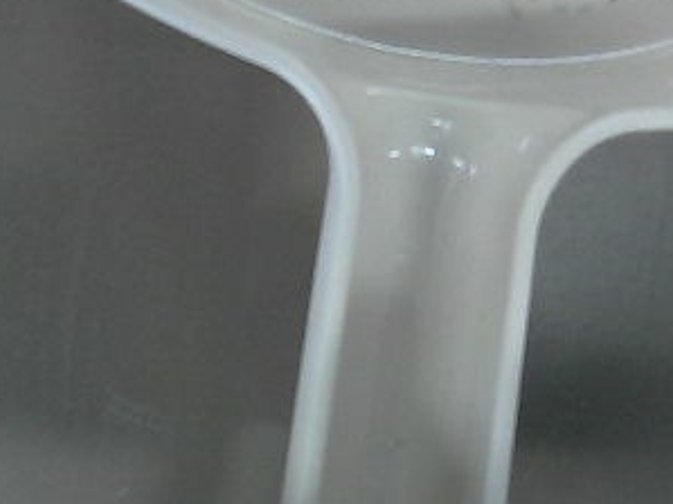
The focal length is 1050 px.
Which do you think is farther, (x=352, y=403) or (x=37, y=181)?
(x=37, y=181)

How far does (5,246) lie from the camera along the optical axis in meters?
0.212

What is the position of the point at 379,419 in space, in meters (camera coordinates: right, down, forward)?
(0.006, 0.024, 0.151)

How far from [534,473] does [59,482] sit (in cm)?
10.1

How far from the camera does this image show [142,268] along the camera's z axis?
8.45 inches

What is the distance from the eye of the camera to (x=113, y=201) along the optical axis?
213mm

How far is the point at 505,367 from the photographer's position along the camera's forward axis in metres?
0.151

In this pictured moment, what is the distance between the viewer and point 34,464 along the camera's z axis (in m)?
0.217

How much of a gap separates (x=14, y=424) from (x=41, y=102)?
6.6 cm

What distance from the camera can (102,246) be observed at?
0.701 ft

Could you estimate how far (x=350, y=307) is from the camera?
0.150 m

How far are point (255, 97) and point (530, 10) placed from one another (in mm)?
57

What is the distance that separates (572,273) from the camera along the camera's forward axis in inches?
8.70

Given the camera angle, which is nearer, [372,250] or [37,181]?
[372,250]

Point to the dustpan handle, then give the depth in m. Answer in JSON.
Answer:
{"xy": [399, 482], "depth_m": 0.151}

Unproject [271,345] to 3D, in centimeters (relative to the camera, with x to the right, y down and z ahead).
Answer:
(-1.4, 1.9, 21.8)

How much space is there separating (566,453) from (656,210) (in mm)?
55

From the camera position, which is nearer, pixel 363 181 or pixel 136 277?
pixel 363 181
